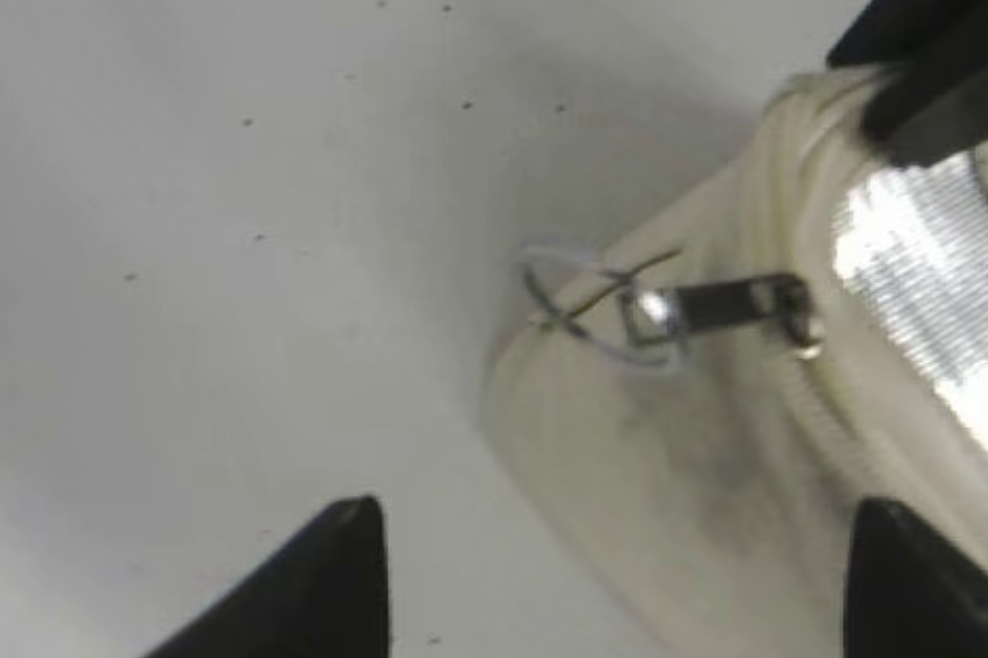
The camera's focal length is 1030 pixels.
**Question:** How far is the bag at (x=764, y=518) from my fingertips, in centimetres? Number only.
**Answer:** 8.0

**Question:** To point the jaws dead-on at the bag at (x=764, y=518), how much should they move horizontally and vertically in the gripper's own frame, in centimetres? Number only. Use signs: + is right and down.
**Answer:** [2.9, 3.3]

